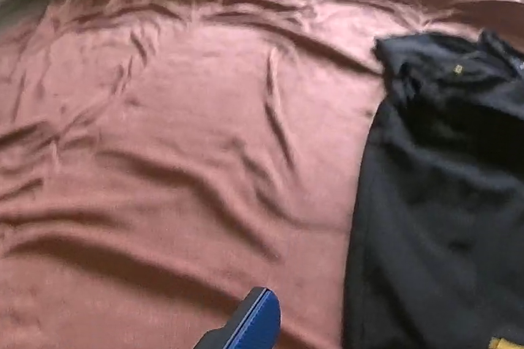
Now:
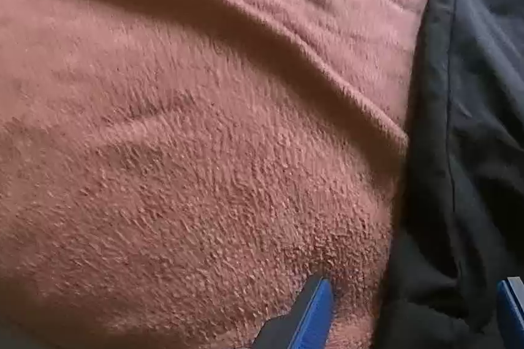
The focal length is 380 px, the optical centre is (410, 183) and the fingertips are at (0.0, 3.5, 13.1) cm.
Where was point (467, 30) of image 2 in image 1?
[377, 253]
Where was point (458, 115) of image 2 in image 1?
[368, 337]
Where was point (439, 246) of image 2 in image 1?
out of view
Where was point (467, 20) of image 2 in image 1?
[380, 237]
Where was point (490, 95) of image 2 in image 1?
[394, 310]
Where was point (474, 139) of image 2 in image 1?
out of view
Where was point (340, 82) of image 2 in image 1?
[292, 329]
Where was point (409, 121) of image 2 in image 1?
[343, 337]
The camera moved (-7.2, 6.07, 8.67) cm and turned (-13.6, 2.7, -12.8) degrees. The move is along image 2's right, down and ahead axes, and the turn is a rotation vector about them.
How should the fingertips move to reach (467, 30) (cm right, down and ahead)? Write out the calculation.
In image 1: (377, 253)
Lens distortion: too large to triangulate
Estimated depth ≈ 19.3 cm
Right of the camera ≈ 3.1 cm
Down from the camera ≈ -8.3 cm
Offset = (right, down, depth) − fingertips = (3.1, -8.3, 19.3) − (0.0, 3.5, 13.1) = (3.1, -11.8, 6.2) cm
Between the fingers? no
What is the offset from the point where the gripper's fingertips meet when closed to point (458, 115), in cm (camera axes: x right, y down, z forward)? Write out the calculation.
In image 1: (368, 337)
Lens distortion: small
With the camera's turn undone = (368, 337) rotated by (13.6, -2.7, 12.8) degrees = (331, 227)
Shift in x = 331 − 458 = -127 px
Pixels from centre = 331 − 410 = -79 px
Depth = (focal length × move right − pixels from centre × move ahead) ÷ shift = (380 × (-7.2) − (-79) × 8.67) ÷ (-127) = (-2736 − (-684.93)) ÷ (-127) = -2051.07 ÷ (-127) = 16.2 cm
Right of the camera = (x − centre x) × depth ÷ focal length = (458 − 410) × 16.2 ÷ 380 = 2.0 cm
Down from the camera = (y − centre y) × depth ÷ focal length = (115 − 183) × 16.2 ÷ 380 = -2.9 cm
Offset = (right, down, depth) − fingertips = (2.0, -2.9, 16.2) − (0.0, 3.5, 13.1) = (2.0, -6.4, 3.1) cm
Between the fingers? no
